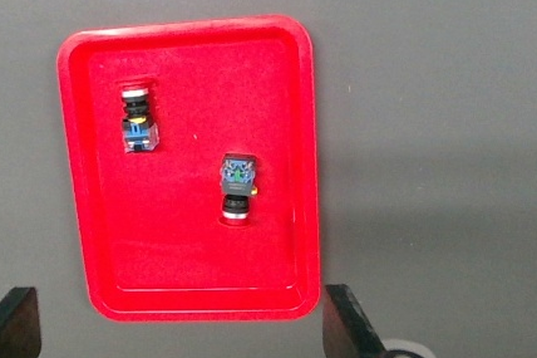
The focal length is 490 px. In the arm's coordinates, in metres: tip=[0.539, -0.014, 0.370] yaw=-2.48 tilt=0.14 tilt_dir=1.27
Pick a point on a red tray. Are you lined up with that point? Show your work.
Red tray: pixel (227, 81)
Where the gripper would land: (242, 133)
Offset right in the picture ≈ -0.016 m
Offset up in the picture ≈ 0.058 m
Picture right, in the arm's axes = (cos(yaw), sin(yaw)) = (cos(-2.48), sin(-2.48)) = (-0.789, -0.614)
Picture up, in the arm's axes = (-sin(yaw), cos(yaw)) = (0.614, -0.789)
Move = offset right × picture right + offset up × picture up = -0.016 × (-0.789, -0.614) + 0.058 × (0.614, -0.789) = (0.048, -0.036) m
New position = tip + move = (0.539, -0.014) + (0.048, -0.036) = (0.587, -0.050) m
Distance to move = √(0.048² + (-0.036)²) = 0.060 m
Lined up (within 0.02 m)? 0.060 ≥ 0.02, so no
